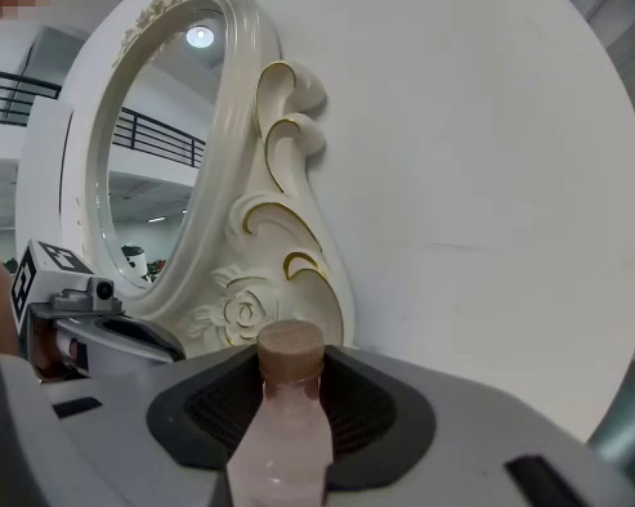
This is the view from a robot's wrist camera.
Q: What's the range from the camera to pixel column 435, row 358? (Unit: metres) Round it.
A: Approximately 0.14 metres
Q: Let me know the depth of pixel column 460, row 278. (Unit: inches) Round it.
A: Approximately 5 inches
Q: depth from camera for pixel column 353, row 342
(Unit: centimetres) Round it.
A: Approximately 16 centimetres
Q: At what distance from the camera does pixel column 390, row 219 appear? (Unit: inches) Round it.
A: Approximately 6 inches
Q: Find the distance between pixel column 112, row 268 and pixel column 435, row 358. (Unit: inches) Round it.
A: Approximately 22 inches
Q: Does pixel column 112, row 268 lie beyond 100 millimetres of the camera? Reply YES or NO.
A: YES
